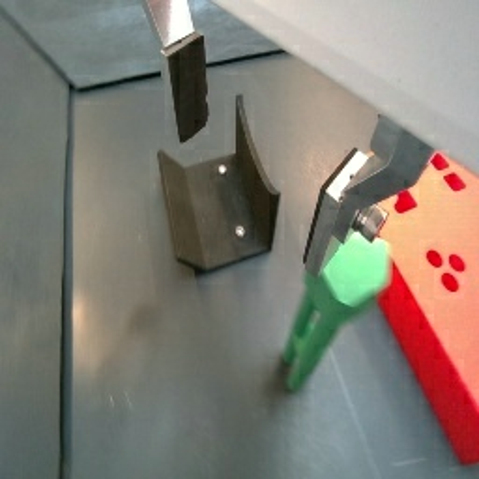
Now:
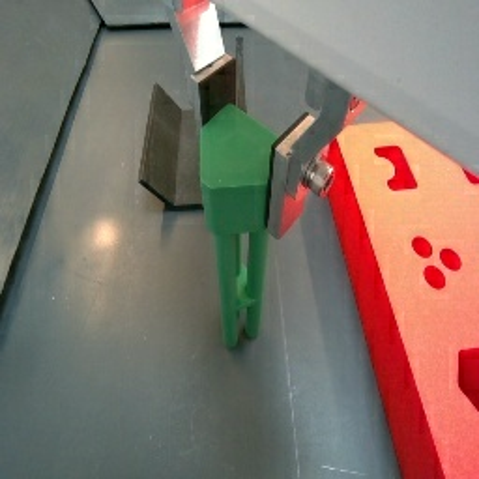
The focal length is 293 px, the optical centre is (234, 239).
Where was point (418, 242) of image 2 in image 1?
[430, 255]
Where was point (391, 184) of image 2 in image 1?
[398, 208]
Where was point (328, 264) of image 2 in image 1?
hidden
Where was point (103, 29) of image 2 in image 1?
[73, 92]
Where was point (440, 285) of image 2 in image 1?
[455, 287]
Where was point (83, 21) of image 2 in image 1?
[53, 90]
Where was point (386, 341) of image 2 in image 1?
[423, 345]
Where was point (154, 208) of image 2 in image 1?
[184, 277]
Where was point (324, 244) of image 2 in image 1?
hidden
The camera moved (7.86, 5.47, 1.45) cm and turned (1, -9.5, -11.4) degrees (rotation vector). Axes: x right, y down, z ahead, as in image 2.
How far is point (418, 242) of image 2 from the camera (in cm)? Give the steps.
Match in image 1: (430, 255)
Lens distortion: small
Corrected for the turn = (430, 255) rotated by (-1, 9.5, 11.4) degrees = (501, 312)
Shift in x = 501 − 418 = 83 px
Pixels from centre = 501 − 234 = 267 px
Depth = (focal length × move right − pixels from centre × move ahead) ÷ shift = (293 × 7.86 − 267 × 1.45) ÷ 83 = (2302.98 − 387.15) ÷ 83 = 1915.83 ÷ 83 = 23.1 cm
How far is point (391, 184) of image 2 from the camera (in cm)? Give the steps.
Match in image 1: (398, 208)
Lens distortion: small, but non-square pixels can throw off triangulation
Depth ≈ 26.1 cm
